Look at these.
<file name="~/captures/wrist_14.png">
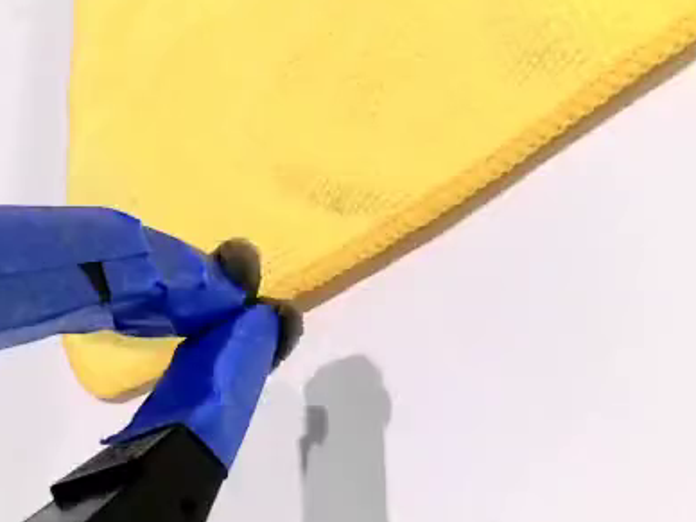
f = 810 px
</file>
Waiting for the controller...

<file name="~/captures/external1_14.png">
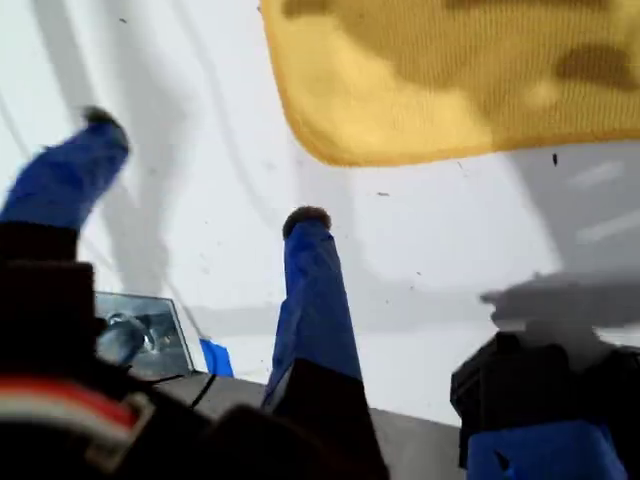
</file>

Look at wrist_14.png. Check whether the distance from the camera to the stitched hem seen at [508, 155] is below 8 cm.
nope
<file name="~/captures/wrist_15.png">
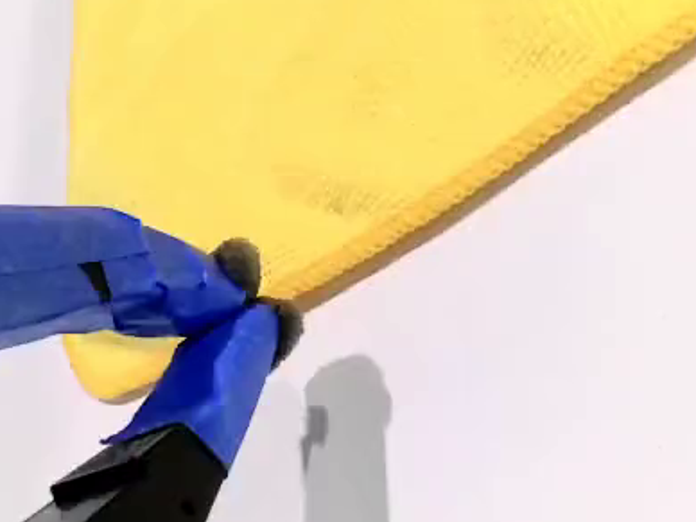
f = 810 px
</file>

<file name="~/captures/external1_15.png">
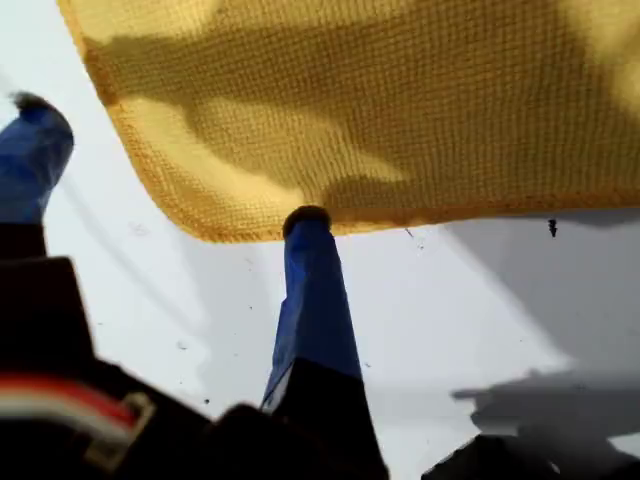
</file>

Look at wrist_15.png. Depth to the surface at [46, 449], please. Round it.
approximately 22 cm
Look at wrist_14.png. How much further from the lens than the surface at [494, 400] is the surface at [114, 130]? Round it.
approximately 11 cm
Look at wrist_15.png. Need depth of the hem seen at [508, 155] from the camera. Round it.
approximately 14 cm
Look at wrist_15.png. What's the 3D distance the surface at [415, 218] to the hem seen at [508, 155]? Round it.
approximately 2 cm
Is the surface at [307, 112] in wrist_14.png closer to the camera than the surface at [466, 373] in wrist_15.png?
nope
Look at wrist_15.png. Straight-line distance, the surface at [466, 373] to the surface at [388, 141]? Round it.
approximately 5 cm
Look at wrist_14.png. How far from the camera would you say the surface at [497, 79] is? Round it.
approximately 15 cm
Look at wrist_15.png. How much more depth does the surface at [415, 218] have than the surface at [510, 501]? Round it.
approximately 2 cm
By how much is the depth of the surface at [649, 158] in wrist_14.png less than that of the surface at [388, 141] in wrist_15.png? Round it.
4 cm
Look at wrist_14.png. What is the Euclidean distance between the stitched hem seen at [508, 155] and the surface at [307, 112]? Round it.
approximately 6 cm
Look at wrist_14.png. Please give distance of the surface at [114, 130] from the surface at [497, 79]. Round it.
approximately 14 cm
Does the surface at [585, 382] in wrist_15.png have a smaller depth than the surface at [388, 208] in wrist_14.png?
yep
